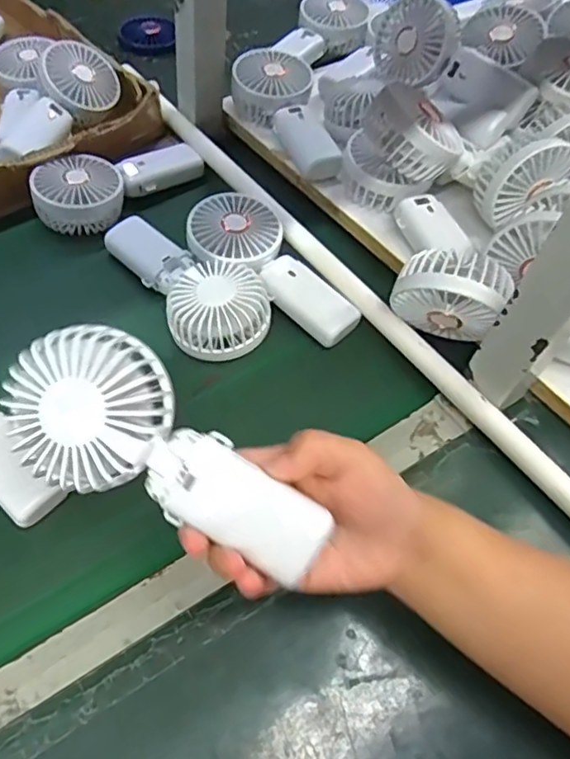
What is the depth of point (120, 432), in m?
0.292
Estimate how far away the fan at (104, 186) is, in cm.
60.8
